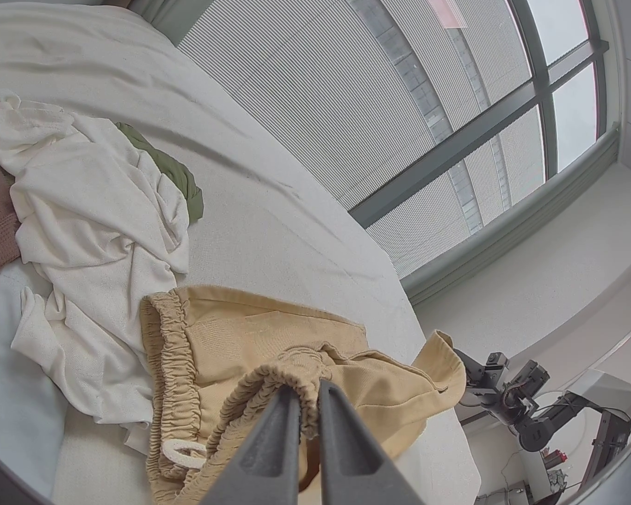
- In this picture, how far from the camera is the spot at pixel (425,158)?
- 134.8 centimeters
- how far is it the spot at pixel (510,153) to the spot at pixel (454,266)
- 91.7 centimeters
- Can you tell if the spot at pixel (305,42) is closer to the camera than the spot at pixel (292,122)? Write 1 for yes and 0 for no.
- 1
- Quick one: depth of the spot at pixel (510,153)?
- 130.9 centimeters
